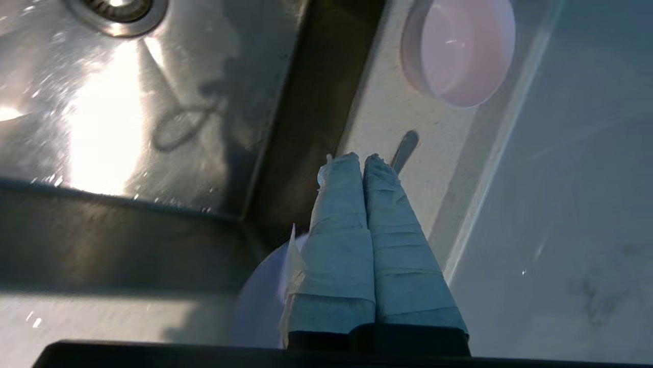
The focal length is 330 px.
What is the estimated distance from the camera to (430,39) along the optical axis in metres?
0.356

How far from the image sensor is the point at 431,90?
0.342 metres

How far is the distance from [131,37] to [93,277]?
12.20 inches

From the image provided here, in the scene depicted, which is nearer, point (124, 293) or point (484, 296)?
point (124, 293)

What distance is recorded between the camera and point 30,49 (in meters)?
0.391

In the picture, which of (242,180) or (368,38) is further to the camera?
(242,180)

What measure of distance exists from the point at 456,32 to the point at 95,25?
1.439 ft

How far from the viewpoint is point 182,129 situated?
481 millimetres

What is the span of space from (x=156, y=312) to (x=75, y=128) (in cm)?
28.2

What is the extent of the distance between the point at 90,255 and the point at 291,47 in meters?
0.386

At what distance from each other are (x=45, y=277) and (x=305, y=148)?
0.955 ft

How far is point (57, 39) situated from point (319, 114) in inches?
13.04

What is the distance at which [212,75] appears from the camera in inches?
18.96

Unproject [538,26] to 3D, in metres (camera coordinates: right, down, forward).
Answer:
(0.250, -0.185, 0.385)

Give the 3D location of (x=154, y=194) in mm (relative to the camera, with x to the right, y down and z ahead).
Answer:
(-253, 15, 482)

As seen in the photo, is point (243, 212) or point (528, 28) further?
point (243, 212)

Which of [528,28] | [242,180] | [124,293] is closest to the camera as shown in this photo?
[124,293]

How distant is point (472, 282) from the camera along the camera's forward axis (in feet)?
1.328

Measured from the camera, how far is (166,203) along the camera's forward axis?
0.492 metres

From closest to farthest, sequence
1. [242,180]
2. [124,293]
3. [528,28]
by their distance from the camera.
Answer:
[124,293], [528,28], [242,180]

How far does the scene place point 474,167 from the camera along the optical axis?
1.316ft

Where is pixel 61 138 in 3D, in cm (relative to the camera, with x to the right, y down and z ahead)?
(-34.3, -5.9, 42.3)

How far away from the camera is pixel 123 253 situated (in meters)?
0.358
